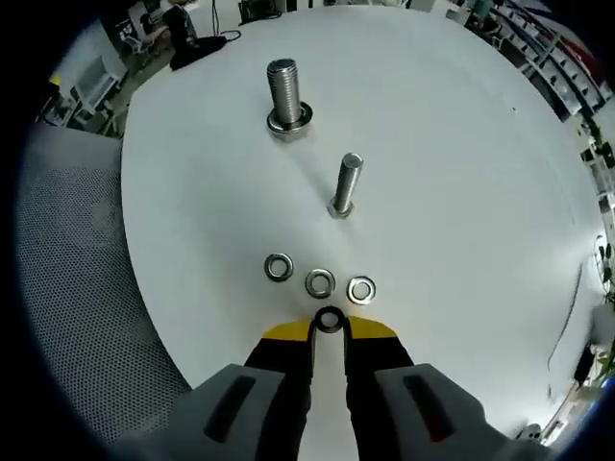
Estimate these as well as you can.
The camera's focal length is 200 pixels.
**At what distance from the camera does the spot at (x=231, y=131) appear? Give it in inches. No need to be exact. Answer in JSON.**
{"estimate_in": 7}

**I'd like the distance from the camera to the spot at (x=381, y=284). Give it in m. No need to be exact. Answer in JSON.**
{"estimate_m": 0.14}

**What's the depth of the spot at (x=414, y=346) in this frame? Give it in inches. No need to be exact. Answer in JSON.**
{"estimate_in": 5}

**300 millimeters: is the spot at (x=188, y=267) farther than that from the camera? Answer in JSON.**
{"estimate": false}

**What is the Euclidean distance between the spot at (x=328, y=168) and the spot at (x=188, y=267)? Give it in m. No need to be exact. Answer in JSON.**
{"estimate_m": 0.14}

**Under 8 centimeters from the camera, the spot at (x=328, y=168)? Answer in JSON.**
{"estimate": false}

